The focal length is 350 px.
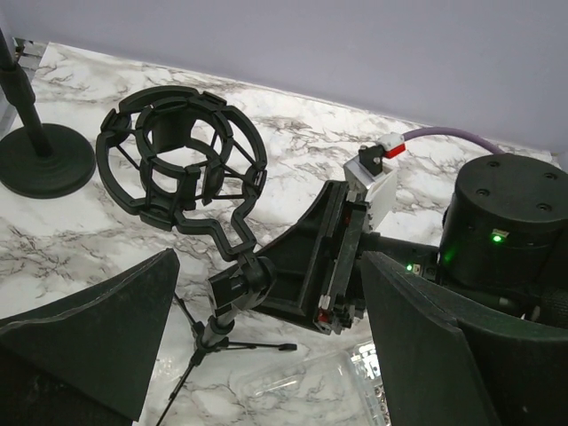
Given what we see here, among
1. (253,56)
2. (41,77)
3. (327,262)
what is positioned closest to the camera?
(327,262)

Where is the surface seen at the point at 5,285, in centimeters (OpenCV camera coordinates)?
(-30.2, 7.3, 37.0)

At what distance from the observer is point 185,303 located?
16.53 inches

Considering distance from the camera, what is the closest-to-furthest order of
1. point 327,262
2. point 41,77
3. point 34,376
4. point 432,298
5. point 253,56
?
point 34,376 < point 432,298 < point 327,262 < point 41,77 < point 253,56

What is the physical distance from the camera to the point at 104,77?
53.9 cm

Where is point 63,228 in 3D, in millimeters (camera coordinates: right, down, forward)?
(-269, 14, 416)

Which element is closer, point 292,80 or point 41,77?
point 41,77

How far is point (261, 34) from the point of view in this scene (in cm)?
56.2

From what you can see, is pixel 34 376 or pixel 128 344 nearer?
pixel 34 376

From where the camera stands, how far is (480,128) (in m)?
0.787

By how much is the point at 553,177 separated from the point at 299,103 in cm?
52.8

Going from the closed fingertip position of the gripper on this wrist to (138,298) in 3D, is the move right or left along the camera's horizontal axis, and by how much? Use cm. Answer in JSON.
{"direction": "left", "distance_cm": 4.0}

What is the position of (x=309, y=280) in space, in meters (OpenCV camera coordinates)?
(0.015, 0.041, 0.230)

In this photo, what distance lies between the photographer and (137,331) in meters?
0.106

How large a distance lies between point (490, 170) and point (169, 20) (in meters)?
0.535

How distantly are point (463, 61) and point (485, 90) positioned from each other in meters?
0.105

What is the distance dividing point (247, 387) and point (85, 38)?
0.578 m

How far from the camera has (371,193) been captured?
291 mm

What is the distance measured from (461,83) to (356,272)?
601mm

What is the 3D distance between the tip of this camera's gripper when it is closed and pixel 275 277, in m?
0.102

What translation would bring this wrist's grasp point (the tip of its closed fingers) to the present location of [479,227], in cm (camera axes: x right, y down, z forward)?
(10.3, -1.4, 2.4)

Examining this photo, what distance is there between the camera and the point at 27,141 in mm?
429

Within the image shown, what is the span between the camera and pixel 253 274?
9.36 inches

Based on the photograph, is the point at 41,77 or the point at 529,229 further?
the point at 41,77

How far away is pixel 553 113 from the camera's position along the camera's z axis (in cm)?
75.7

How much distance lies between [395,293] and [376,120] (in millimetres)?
654

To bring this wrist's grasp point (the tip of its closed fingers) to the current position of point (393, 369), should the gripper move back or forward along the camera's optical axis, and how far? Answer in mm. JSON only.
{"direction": "back", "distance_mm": 40}
